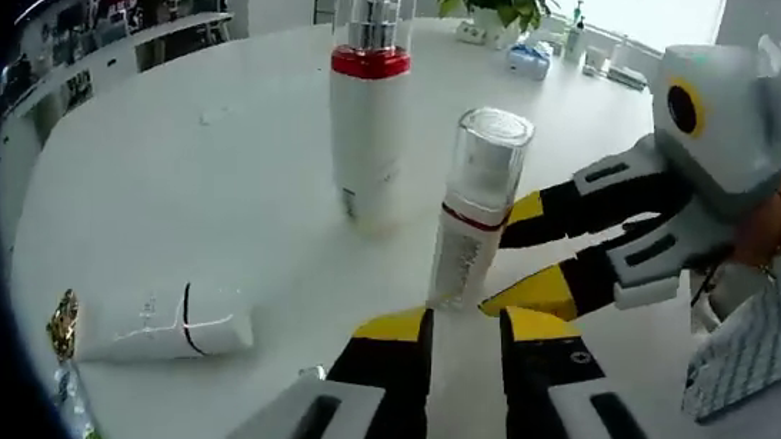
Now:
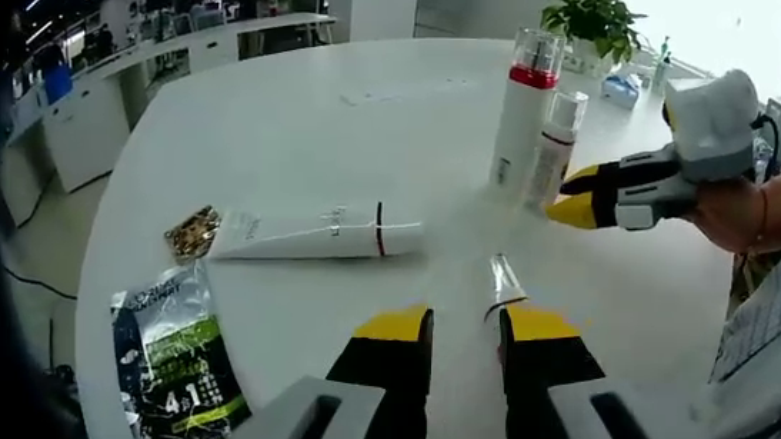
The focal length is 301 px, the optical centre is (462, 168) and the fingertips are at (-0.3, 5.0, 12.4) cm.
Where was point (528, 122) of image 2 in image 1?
[367, 135]
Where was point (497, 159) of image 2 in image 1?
[340, 190]
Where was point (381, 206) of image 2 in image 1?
[191, 292]
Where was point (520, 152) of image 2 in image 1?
[365, 179]
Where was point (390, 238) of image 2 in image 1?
[201, 337]
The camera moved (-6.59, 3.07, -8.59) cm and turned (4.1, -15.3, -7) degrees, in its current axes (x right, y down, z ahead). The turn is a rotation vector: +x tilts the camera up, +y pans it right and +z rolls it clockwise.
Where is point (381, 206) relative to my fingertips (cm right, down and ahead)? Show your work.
In image 1: (191, 292)
Lens distortion: too large to triangulate
Depth by eye ~ 22.3 cm
Right of the camera = (x - centre x) * depth / focal length = (381 - 462) * 22.3 / 301 = -6.0 cm
Down from the camera = (y - centre y) * depth / focal length = (206 - 168) * 22.3 / 301 = 2.8 cm
From the fingertips = (right, down, depth) - fingertips = (-6.0, 2.8, 22.3) - (-0.3, 5.0, 12.4) = (-5.7, -2.2, 9.9) cm
Between the fingers? no
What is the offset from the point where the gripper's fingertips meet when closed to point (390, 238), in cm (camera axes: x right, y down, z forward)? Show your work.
In image 1: (201, 337)
Lens distortion: too large to triangulate
Depth by eye ~ 20.5 cm
Right of the camera ~ -5.1 cm
Down from the camera ~ 4.9 cm
From the fingertips = (right, down, depth) - fingertips = (-5.1, 4.9, 20.5) - (-0.3, 5.0, 12.4) = (-4.8, -0.1, 8.1) cm
Between the fingers? no
